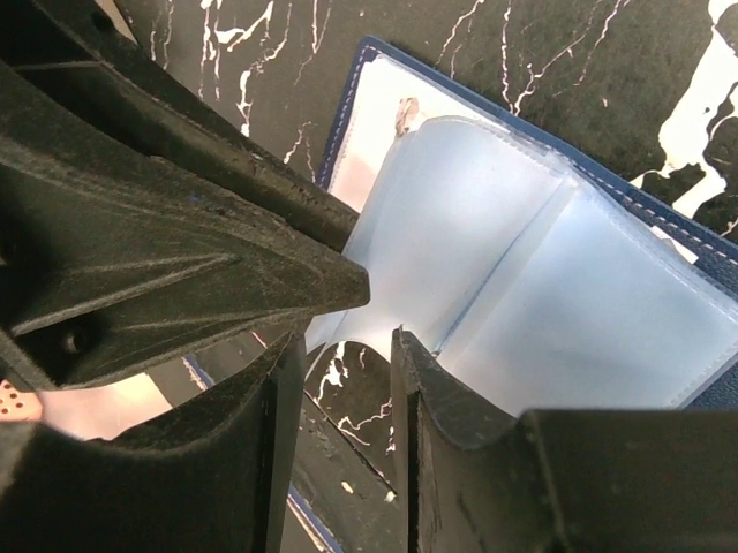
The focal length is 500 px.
What's the camera's distance to pixel <255, 501> (inches)? No need to be exact.
From where the picture was taken, pixel <255, 501> is about 3 inches away.
From the camera, how far is pixel <604, 144> (inches)? No need to be exact.
Measured from the camera, pixel <604, 144> is 5 inches away.
Camera distance of pixel <451, 406> (inches)? No need to be exact.
The camera is separated from pixel <451, 406> by 3 inches.
Would you say pixel <189, 373> lies more than 20 inches from where the camera is?
nope
Which one's nearer, pixel <239, 353> or pixel <16, 225>?
Of pixel <239, 353> and pixel <16, 225>, the one in front from the camera's view is pixel <16, 225>.
how about pixel <443, 242>, is it farther than 7.9 inches from the camera
nope
